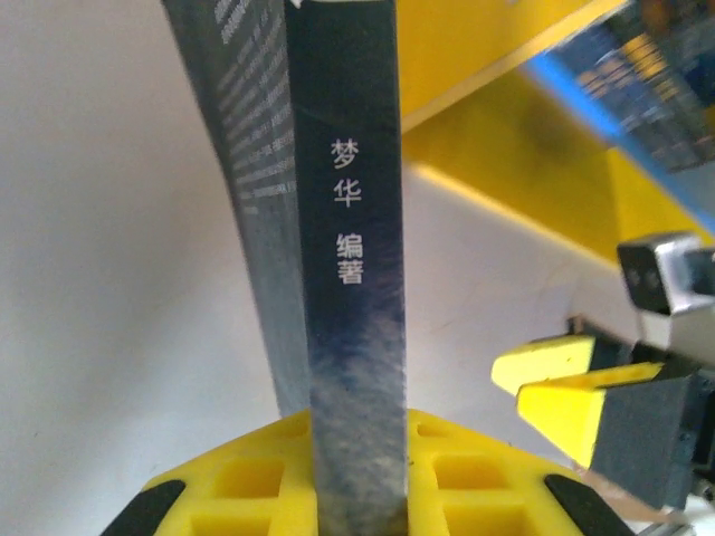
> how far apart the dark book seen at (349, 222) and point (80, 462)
Estimated: 0.198 meters.
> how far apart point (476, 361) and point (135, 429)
Estimated: 0.270 meters.
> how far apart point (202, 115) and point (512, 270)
Estimated: 0.328 meters.
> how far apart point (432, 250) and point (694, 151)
Estimated: 0.211 meters.
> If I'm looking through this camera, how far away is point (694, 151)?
Around 0.331 meters.
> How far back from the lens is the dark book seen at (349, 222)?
It's about 0.054 meters away.
